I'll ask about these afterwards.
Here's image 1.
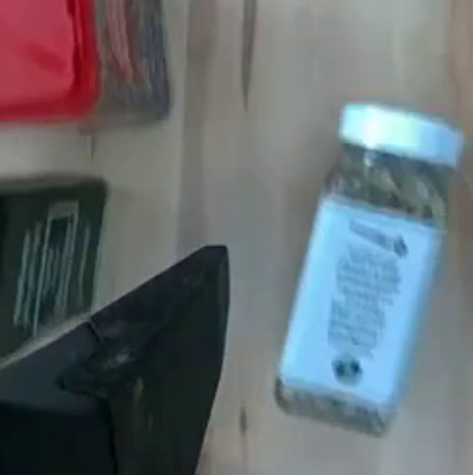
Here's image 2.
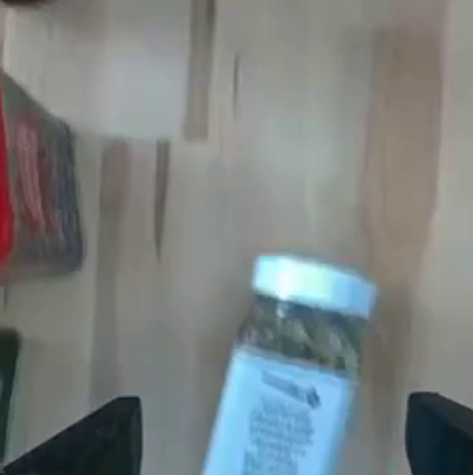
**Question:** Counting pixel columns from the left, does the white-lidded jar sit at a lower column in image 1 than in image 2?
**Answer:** no

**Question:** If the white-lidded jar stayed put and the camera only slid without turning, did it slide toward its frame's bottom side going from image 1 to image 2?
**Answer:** no

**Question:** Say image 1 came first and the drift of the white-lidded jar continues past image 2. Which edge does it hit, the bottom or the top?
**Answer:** the bottom

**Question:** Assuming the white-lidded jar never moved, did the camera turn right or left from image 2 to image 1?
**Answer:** left

